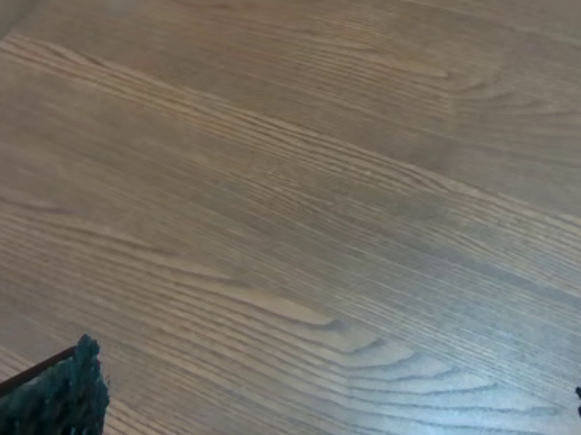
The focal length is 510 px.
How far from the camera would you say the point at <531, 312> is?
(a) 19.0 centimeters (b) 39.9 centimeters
b
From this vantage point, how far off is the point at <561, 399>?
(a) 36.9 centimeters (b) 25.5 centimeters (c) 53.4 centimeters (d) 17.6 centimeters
a
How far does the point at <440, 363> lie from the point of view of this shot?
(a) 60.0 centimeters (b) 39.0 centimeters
b
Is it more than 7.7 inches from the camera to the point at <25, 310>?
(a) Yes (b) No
a
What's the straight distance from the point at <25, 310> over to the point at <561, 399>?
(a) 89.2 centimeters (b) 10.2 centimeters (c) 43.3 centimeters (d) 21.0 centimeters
c
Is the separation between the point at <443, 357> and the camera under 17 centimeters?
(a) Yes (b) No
b
